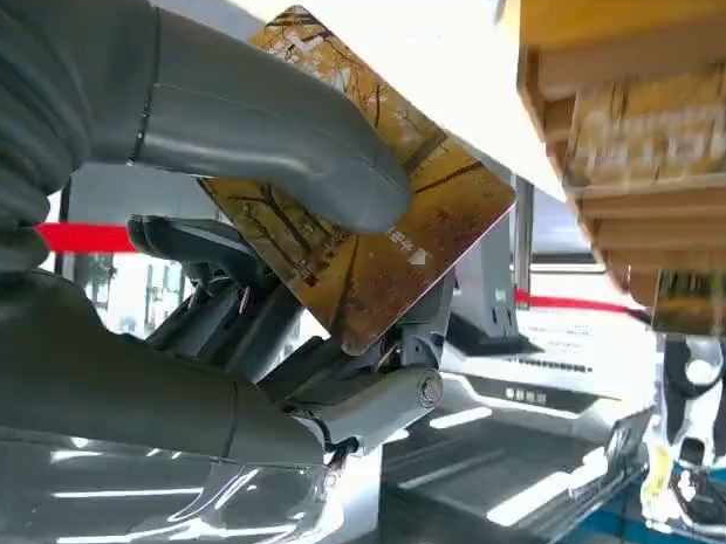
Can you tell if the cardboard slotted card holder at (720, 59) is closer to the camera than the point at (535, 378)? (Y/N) Y
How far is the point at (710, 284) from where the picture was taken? 0.8 ft
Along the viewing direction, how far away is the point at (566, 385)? 24.3 ft
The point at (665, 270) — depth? 0.8 ft
